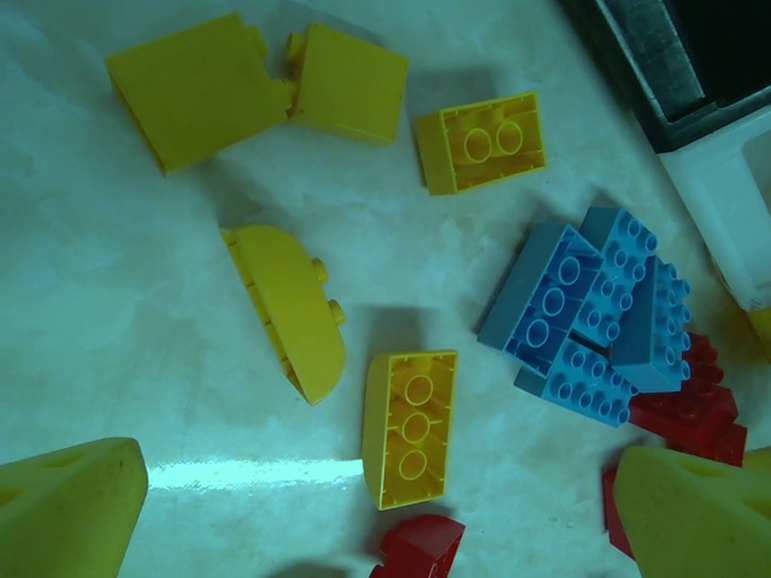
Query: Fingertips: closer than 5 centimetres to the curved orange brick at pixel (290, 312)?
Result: No
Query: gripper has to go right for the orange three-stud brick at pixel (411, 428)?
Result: Yes
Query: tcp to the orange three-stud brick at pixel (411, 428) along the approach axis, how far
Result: Approximately 8.2 centimetres.
